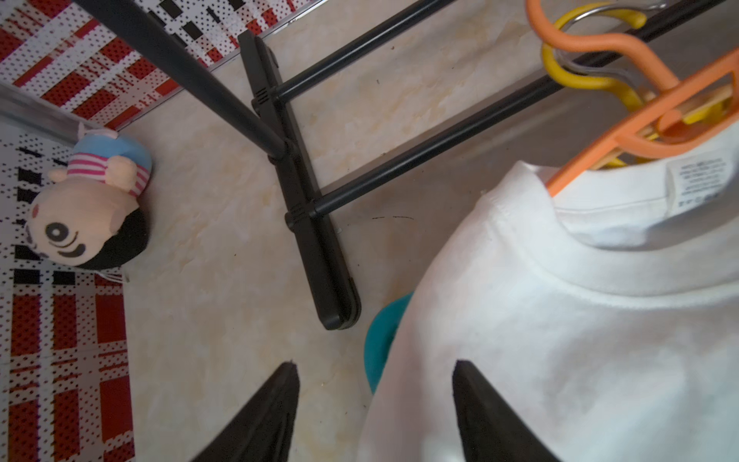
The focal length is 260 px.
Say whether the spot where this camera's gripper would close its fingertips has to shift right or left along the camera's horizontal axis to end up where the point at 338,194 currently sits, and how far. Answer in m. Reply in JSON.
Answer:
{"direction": "left", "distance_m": 0.037}

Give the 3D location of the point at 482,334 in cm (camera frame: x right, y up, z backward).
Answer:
(5.1, -4.7, -12.2)

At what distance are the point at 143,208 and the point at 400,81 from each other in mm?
412

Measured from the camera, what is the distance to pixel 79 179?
31.8cm

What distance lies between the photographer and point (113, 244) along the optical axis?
1.043 feet

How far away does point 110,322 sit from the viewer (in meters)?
0.379

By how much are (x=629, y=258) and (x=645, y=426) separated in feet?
0.219

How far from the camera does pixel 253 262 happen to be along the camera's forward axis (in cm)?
32.3

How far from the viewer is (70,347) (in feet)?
1.083

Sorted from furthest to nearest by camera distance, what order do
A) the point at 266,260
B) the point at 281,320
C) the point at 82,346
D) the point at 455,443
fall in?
the point at 82,346 → the point at 266,260 → the point at 281,320 → the point at 455,443

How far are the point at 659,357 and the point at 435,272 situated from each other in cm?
10.0

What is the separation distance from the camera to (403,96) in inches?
12.59

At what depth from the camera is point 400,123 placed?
0.314 metres

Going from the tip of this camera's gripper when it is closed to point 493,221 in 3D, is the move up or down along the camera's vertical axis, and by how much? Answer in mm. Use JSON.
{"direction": "up", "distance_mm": 54}

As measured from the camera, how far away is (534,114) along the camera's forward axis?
0.276 metres

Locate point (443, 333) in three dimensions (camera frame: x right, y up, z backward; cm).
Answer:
(3.3, -4.6, -12.2)

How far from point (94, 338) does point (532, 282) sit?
0.527 m

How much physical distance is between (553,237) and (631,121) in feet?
0.204

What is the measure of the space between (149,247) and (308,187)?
26.5 centimetres

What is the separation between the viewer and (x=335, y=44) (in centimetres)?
36.4

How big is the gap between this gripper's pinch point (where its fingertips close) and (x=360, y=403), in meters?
0.201

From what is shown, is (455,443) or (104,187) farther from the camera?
(104,187)

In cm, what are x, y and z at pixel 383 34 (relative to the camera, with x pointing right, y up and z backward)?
(1.2, 21.9, -31.1)

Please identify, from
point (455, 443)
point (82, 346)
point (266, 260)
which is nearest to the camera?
point (455, 443)

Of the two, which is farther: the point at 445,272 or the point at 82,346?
the point at 82,346

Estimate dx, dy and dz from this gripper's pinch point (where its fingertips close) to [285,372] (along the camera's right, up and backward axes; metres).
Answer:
(-0.030, 0.005, 0.008)

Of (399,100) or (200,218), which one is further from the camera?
(200,218)
